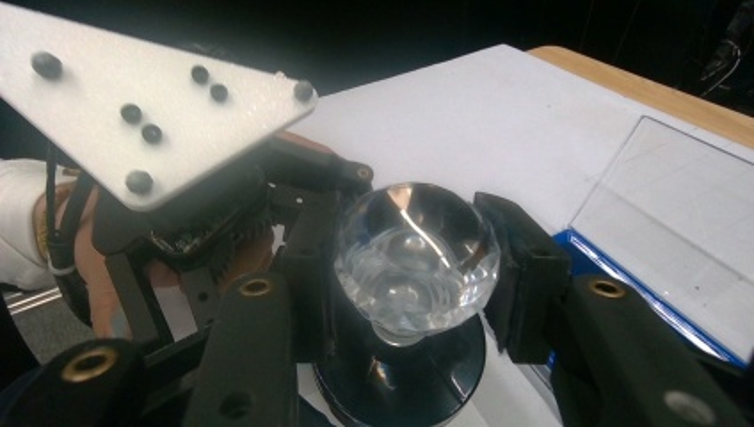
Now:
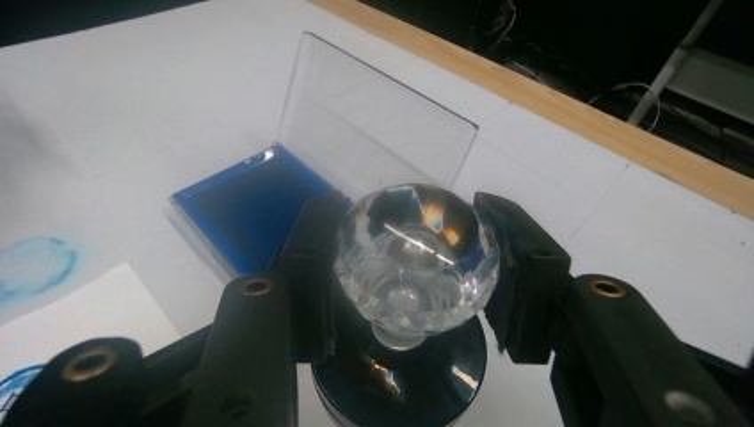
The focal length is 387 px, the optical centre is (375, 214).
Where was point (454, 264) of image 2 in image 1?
moved
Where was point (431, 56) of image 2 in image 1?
[704, 124]
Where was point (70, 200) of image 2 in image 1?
hidden
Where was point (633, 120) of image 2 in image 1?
out of view
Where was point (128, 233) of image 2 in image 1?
hidden
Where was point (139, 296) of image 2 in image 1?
hidden
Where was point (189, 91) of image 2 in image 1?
[449, 155]
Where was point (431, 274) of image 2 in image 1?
moved
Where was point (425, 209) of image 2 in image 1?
moved
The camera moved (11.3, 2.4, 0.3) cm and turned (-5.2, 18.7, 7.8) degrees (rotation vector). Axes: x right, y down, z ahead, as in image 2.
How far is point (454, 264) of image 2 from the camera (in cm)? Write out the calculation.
In image 1: it moved, so can't triangulate
Depth by eye ≈ 8.0 cm
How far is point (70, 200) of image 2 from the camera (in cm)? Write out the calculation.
In image 1: hidden, so can't triangulate
Depth by eye ≈ 25.9 cm
